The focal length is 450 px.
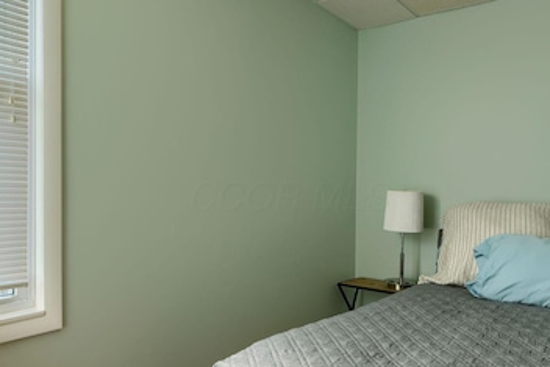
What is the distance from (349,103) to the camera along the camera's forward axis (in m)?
3.26

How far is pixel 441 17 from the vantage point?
2.98 meters

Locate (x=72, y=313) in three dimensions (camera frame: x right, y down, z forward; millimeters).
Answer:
(-745, 482, 1684)

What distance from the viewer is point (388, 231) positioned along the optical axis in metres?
3.17

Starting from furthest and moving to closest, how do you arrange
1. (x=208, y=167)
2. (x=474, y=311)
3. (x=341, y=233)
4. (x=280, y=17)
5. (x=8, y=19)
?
(x=341, y=233)
(x=280, y=17)
(x=208, y=167)
(x=474, y=311)
(x=8, y=19)

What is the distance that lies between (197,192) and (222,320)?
679 millimetres

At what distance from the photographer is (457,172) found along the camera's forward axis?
288cm

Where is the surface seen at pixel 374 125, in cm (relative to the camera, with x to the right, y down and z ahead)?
(72, -41, 326)

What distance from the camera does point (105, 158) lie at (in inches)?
71.0

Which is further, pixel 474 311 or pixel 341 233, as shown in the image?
pixel 341 233

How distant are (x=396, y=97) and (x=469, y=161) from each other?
69 centimetres

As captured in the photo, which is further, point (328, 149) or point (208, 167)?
point (328, 149)

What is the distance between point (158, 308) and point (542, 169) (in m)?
2.25

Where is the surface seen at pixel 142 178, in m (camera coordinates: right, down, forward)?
(-0.55, -0.02, 1.93)

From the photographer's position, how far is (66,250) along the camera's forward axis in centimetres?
167

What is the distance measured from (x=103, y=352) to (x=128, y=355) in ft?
0.40

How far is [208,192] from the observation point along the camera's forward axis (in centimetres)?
223

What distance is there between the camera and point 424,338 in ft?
4.99

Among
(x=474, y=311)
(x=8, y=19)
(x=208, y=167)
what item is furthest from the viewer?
(x=208, y=167)

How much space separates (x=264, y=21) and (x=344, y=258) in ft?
5.53

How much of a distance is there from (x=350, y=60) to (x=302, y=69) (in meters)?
0.63

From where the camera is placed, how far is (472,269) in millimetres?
2355

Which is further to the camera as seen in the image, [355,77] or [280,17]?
[355,77]
